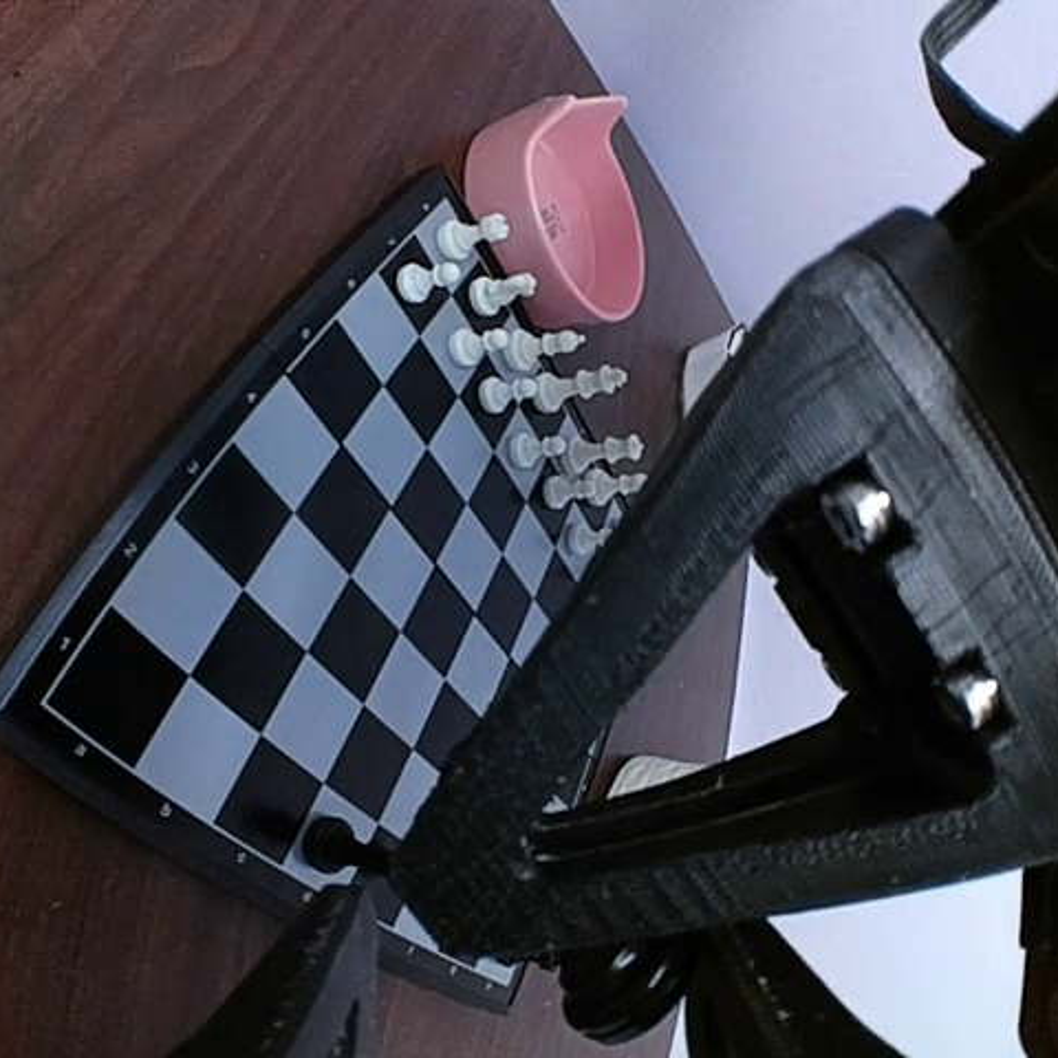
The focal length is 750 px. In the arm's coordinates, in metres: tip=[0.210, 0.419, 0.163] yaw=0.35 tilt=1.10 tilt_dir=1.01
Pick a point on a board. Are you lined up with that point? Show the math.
Board: pixel (314, 596)
Where the gripper would land, going straight down: (93, 786)
Gap right in the picture ≈ 0.077 m
Gap up in the picture ≈ 0.055 m
Picture right, in the arm's axes = (cos(yaw), sin(yaw)) = (cos(0.35), sin(0.35)) = (0.939, 0.343)
Picture up, in the arm's axes = (-sin(yaw), cos(yaw)) = (-0.343, 0.939)
Move = gap right × picture right + gap up × picture up = 0.077 × (0.939, 0.343) + 0.055 × (-0.343, 0.939) = (0.053, 0.078) m
Goal = tip + move = (0.210, 0.419) + (0.053, 0.078) = (0.263, 0.497) m
Length of the move = √(0.053² + 0.078²) = 0.094 m
Lined up (within 0.02 m)? 0.094 ≥ 0.02, so no
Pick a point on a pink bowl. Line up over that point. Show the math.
Pink bowl: pixel (574, 232)
Where the gripper would land, going straight down: (93, 786)
Gap right in the picture ≈ 0.258 m
Gap up in the picture ≈ 0.274 m
Picture right, in the arm's axes = (cos(yaw), sin(yaw)) = (cos(0.35), sin(0.35)) = (0.939, 0.343)
Picture up, in the arm's axes = (-sin(yaw), cos(yaw)) = (-0.343, 0.939)
Move = gap right × picture right + gap up × picture up = 0.258 × (0.939, 0.343) + 0.274 × (-0.343, 0.939) = (0.148, 0.346) m
Goal = tip + move = (0.210, 0.419) + (0.148, 0.346) = (0.358, 0.765) m
Length of the move = √(0.148² + 0.346²) = 0.376 m
Already lined up (within 0.02 m)? 0.376 ≥ 0.02, so no
